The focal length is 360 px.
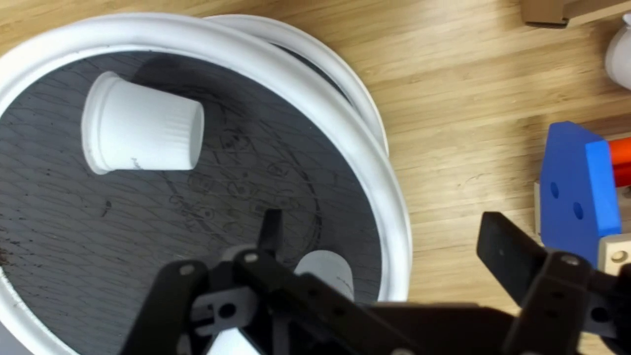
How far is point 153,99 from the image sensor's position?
17.1 centimetres

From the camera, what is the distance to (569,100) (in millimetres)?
338

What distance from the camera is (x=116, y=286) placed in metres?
0.255

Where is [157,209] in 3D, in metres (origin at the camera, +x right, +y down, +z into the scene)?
(-0.100, 0.019, 0.229)

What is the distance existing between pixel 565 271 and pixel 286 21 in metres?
0.305

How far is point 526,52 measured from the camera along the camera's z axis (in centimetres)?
32.6

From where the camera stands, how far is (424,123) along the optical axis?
14.22 inches

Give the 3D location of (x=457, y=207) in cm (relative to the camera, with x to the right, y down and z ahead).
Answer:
(15.4, 3.1, 39.3)

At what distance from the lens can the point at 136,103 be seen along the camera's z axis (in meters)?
0.166

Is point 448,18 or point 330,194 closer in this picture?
point 330,194

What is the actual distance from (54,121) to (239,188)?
11.2cm

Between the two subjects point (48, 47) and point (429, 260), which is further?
point (429, 260)

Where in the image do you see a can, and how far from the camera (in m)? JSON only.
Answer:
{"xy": [331, 269], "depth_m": 0.212}

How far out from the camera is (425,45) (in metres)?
0.333

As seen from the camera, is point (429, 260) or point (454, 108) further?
point (429, 260)

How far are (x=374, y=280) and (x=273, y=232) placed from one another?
119 mm

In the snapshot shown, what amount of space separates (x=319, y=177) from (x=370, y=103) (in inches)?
6.30

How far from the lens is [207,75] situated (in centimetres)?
18.9
